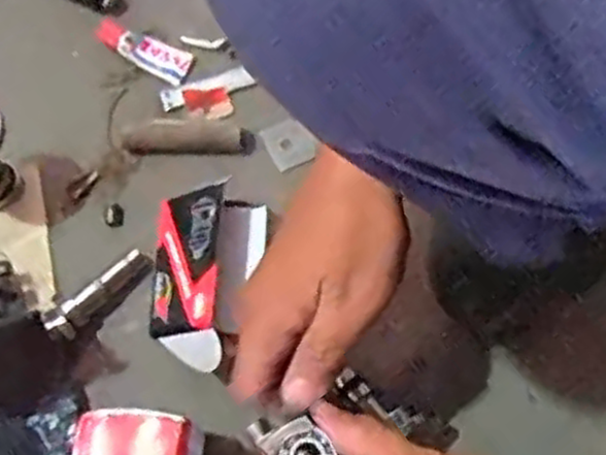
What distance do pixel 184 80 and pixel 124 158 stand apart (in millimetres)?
77

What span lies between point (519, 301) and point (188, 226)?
0.727ft

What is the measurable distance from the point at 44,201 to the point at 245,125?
0.155 meters

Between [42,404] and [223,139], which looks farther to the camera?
[223,139]

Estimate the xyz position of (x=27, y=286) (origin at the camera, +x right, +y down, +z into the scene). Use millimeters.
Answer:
(-187, 40, 546)

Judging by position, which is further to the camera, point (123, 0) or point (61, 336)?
point (123, 0)

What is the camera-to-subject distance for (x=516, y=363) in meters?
0.528

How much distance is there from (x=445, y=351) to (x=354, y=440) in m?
0.176

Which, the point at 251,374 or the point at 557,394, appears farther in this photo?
the point at 557,394

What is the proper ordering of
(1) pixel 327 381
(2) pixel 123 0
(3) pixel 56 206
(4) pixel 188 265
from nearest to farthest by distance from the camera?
(1) pixel 327 381
(4) pixel 188 265
(3) pixel 56 206
(2) pixel 123 0

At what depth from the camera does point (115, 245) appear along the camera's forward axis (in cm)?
56.3

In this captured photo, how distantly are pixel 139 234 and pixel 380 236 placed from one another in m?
0.234

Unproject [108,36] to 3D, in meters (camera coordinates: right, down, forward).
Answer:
(-0.145, -0.142, 0.611)

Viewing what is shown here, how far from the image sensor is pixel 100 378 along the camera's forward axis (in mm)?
520

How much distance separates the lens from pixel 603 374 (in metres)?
0.528

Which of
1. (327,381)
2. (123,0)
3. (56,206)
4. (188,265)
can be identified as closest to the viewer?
(327,381)

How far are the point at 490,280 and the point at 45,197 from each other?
12.38 inches

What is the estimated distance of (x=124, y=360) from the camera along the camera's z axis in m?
0.529

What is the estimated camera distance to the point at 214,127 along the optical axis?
23.42 inches

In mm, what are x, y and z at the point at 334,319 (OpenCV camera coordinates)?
(15, 43, 374)

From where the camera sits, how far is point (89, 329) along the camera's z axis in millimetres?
526

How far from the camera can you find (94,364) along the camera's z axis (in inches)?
20.51

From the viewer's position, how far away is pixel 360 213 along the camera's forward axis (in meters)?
0.381
